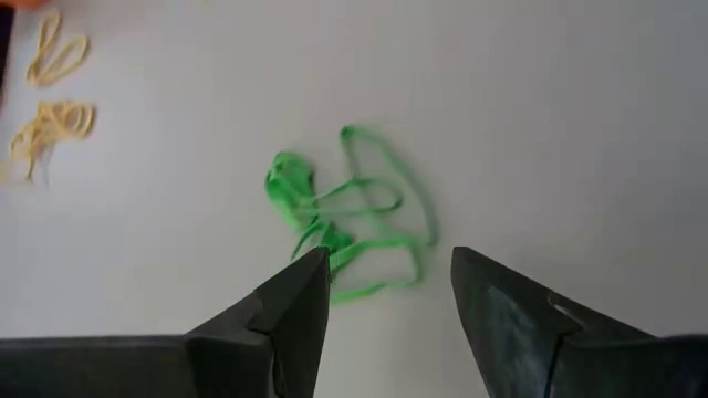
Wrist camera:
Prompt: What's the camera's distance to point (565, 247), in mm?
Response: 151 millimeters

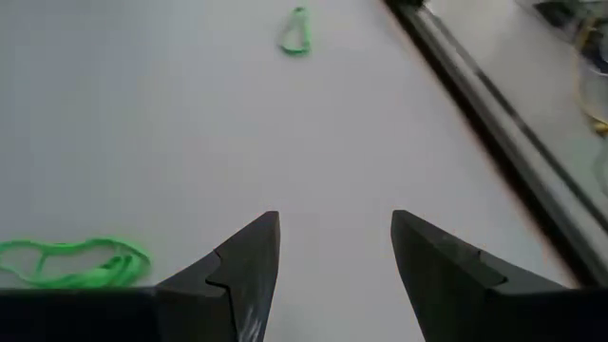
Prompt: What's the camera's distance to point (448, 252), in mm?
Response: 75 millimeters

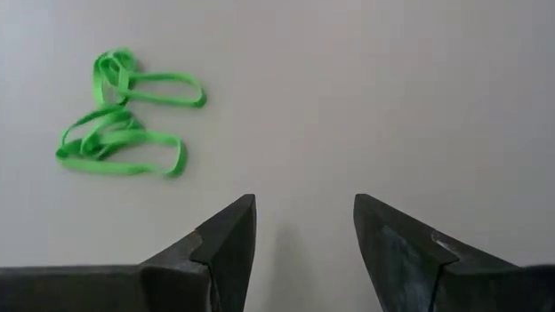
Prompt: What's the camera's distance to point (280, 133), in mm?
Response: 160 millimeters

